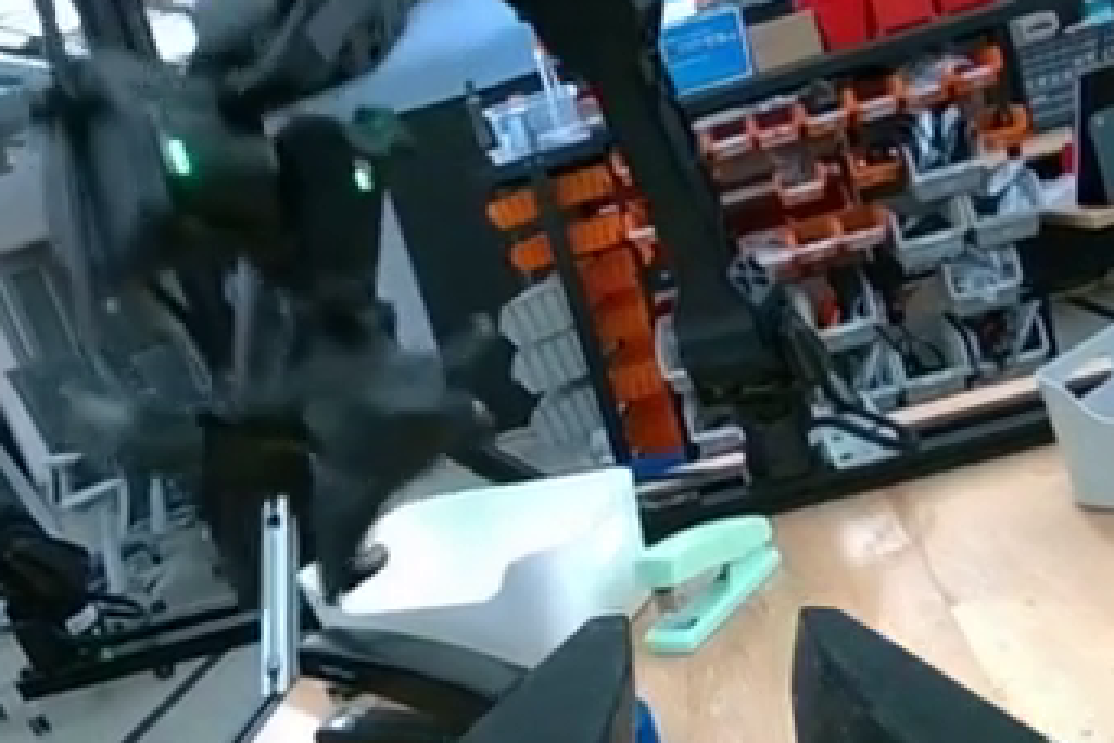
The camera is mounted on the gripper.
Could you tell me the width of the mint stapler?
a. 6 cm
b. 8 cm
a
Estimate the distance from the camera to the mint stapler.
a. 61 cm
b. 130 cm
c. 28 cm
a
